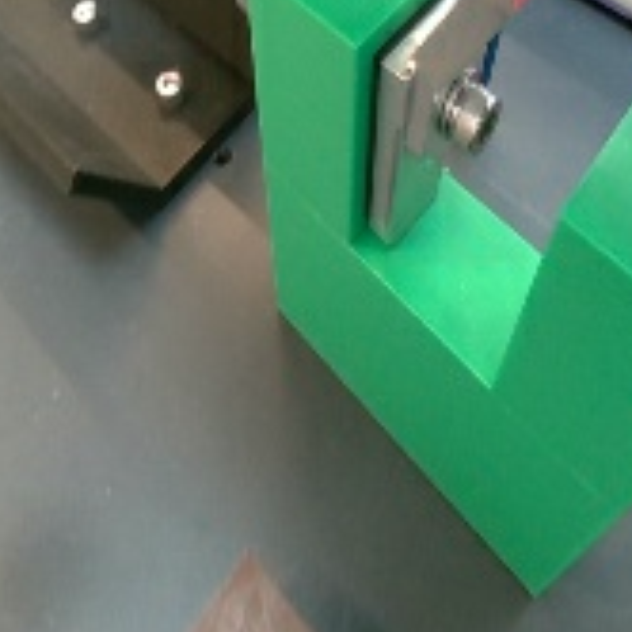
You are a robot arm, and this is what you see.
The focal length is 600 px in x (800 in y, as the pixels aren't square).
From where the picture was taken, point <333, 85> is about 11.7 cm away.
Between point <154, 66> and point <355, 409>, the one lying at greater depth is point <154, 66>.
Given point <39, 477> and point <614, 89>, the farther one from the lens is point <614, 89>.
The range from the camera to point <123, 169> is 19.8 cm.
